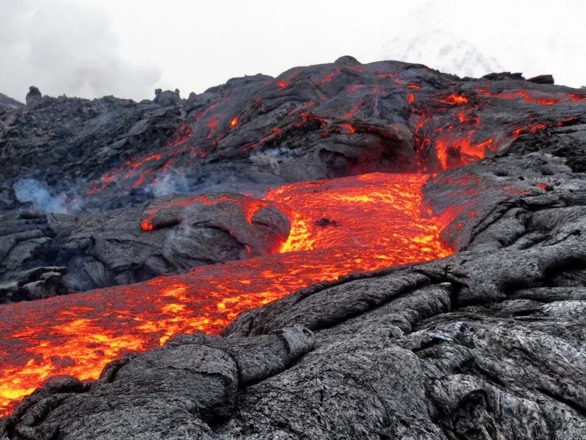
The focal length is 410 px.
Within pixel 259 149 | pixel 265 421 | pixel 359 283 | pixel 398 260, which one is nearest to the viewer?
pixel 265 421

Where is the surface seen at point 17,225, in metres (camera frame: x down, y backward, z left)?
(0.37, -26.79, 18.30)

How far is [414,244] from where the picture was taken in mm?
19374

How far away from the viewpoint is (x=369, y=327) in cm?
682

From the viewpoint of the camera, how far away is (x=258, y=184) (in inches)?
1283

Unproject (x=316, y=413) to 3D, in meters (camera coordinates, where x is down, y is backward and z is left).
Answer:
(2.23, -4.79, -0.27)

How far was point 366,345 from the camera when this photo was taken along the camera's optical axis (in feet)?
19.8

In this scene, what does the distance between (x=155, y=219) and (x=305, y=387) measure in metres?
19.0

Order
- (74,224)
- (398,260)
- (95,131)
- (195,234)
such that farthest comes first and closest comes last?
(95,131) → (74,224) → (195,234) → (398,260)

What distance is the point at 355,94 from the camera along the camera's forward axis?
42690 millimetres

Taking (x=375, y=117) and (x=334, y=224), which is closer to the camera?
(x=334, y=224)

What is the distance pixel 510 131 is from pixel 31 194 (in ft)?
159

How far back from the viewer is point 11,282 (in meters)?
18.6

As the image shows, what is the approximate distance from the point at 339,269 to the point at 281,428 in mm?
11503

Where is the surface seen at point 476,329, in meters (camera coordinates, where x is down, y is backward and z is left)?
(1.70, -6.53, -2.84)

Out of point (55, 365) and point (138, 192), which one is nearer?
point (55, 365)

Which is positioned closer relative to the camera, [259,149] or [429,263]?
[429,263]

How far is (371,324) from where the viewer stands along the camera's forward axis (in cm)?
710

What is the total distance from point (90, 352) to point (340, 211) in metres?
17.1

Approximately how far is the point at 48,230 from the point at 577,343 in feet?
91.7

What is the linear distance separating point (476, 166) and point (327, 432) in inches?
924

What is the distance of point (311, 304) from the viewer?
28.7 feet

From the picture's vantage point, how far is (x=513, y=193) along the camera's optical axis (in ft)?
63.2
